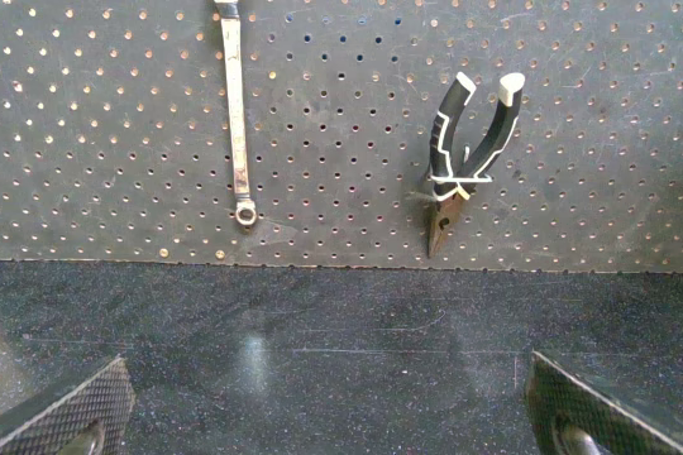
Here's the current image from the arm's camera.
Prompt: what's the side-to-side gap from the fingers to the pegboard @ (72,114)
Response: 21.0 cm to the left

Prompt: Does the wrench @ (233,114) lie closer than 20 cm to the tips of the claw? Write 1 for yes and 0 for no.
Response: 0

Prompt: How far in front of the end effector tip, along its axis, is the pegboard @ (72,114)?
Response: ~24.5 cm

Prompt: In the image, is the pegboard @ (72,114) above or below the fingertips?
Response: above

